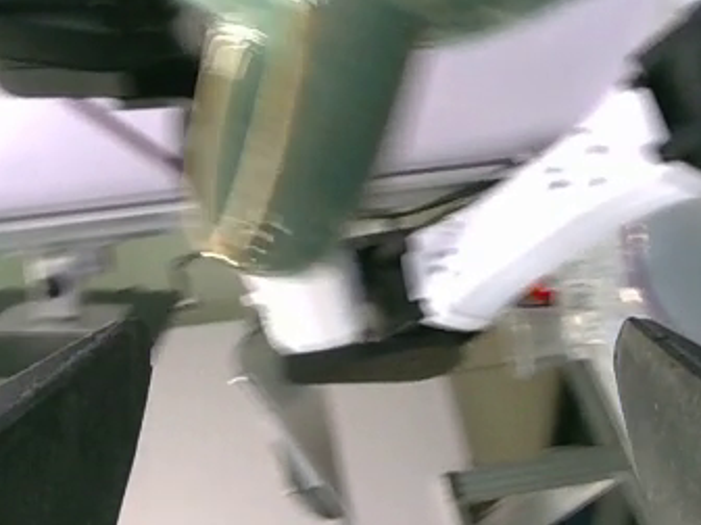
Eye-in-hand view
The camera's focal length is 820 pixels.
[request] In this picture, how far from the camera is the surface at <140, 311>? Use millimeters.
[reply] About 848 millimeters.
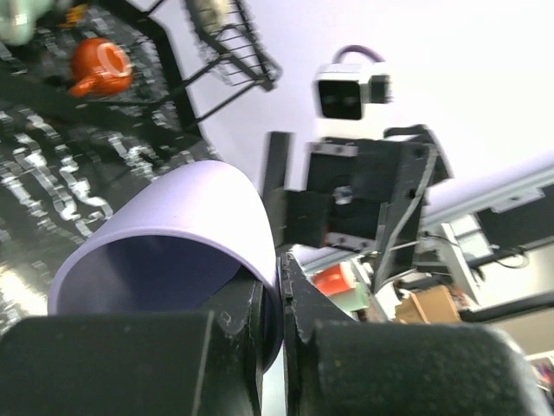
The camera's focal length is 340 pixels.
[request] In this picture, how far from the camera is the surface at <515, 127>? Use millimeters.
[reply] About 737 millimeters.
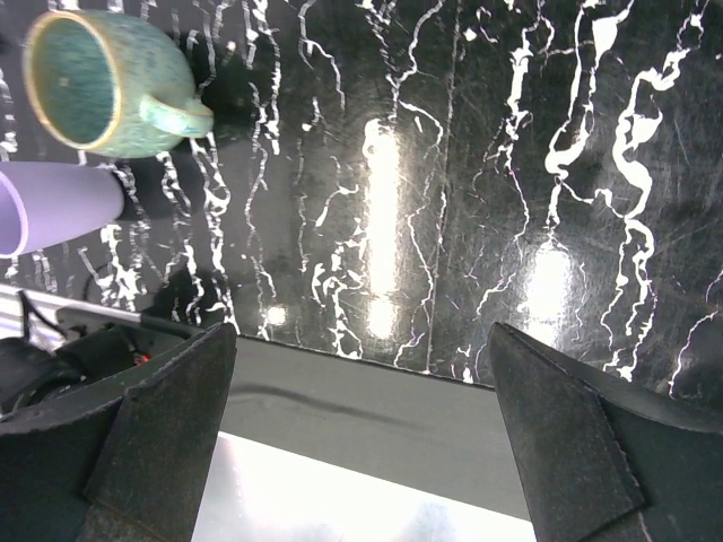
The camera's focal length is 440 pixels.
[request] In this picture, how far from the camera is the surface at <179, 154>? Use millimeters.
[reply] About 400 millimeters.
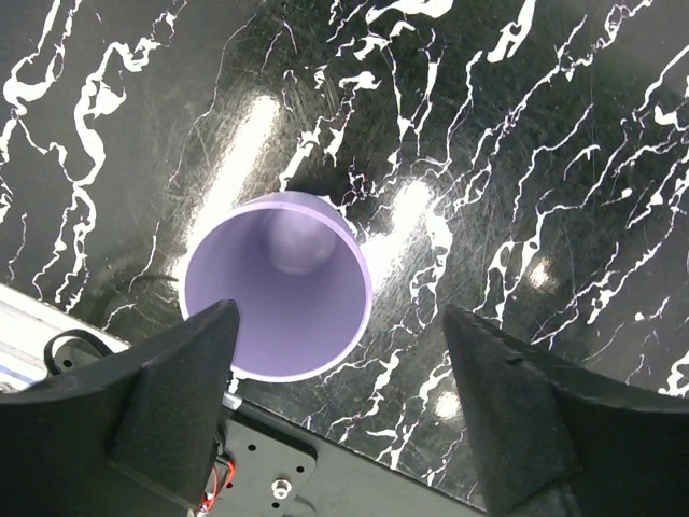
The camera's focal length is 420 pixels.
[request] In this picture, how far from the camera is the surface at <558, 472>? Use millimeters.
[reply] About 71 millimeters.
